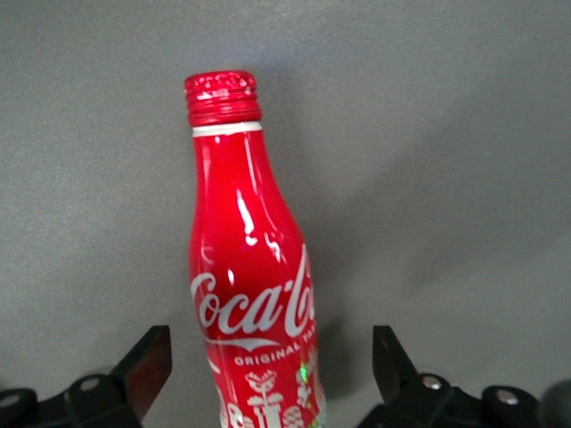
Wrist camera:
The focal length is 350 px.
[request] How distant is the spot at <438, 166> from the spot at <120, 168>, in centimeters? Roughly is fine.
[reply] 16 centimeters
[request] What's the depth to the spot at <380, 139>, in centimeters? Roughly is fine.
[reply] 17 centimeters
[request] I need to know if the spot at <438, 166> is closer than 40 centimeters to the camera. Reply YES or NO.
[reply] YES
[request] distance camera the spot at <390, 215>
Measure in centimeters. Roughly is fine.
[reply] 18 centimeters
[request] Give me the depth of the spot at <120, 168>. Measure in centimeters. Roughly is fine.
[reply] 16 centimeters
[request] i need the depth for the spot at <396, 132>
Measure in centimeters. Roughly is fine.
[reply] 17 centimeters
